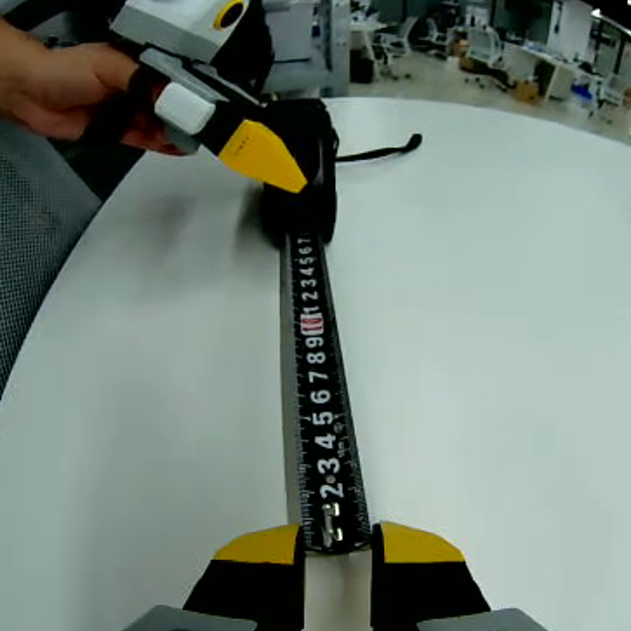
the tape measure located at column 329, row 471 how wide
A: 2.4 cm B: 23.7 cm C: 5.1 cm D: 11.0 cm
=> A
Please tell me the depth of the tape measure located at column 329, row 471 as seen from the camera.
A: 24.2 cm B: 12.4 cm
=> B
